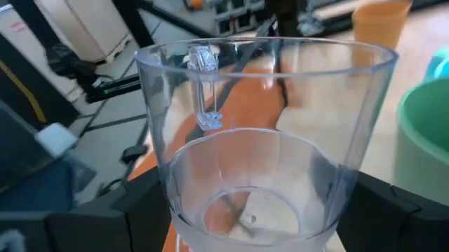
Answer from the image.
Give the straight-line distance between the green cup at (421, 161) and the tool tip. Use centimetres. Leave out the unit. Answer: 10.9
